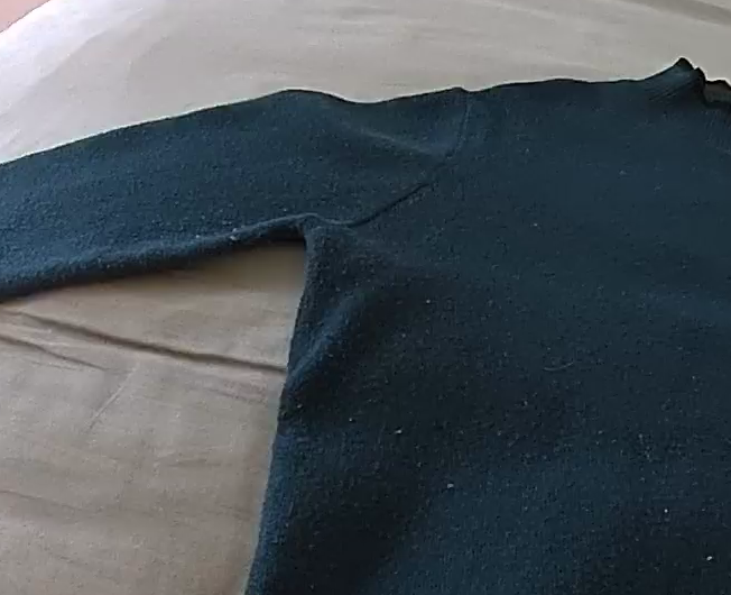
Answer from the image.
Verify: the spot at pixel (x=88, y=222) has smaller depth from the camera than the spot at pixel (x=544, y=450). Return a boolean.
false
Guess how far the spot at pixel (x=315, y=274) is from the lens.
26.9 cm
nearer the camera? the spot at pixel (x=296, y=475) or the spot at pixel (x=531, y=278)
the spot at pixel (x=296, y=475)
